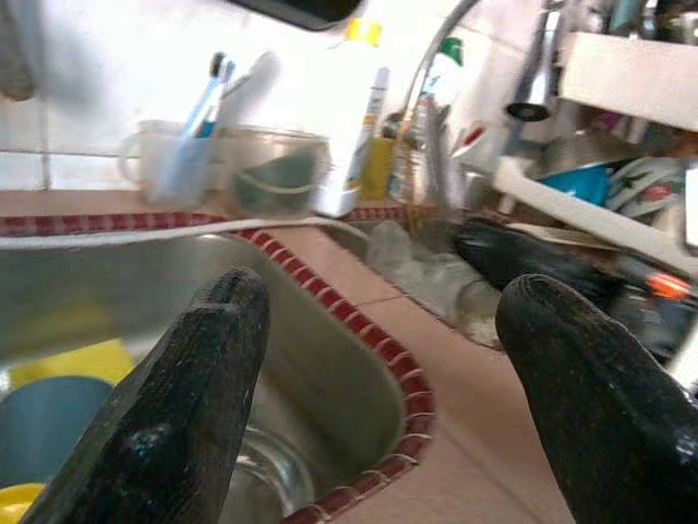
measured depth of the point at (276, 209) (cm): 46.3
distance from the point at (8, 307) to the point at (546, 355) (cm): 43.3
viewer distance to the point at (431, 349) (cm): 34.0
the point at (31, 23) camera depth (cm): 36.7
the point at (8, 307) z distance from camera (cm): 36.6
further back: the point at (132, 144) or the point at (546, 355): point at (132, 144)
